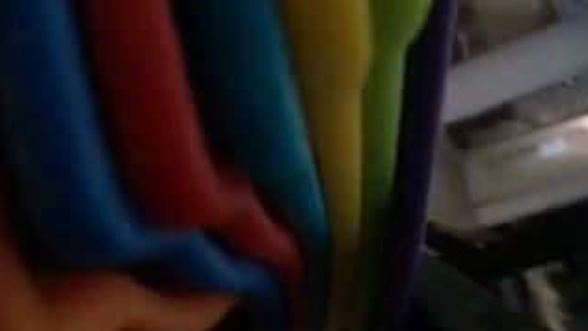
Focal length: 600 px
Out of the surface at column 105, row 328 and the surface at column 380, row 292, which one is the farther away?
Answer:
The surface at column 380, row 292.
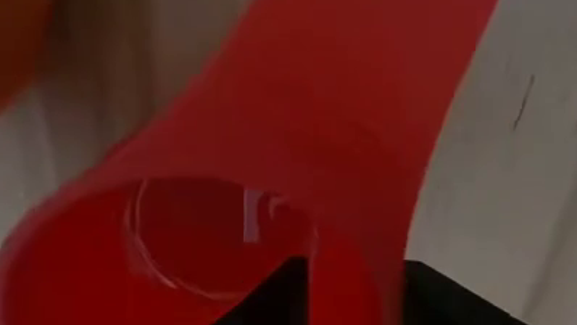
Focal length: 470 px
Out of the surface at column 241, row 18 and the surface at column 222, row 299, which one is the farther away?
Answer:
The surface at column 222, row 299.
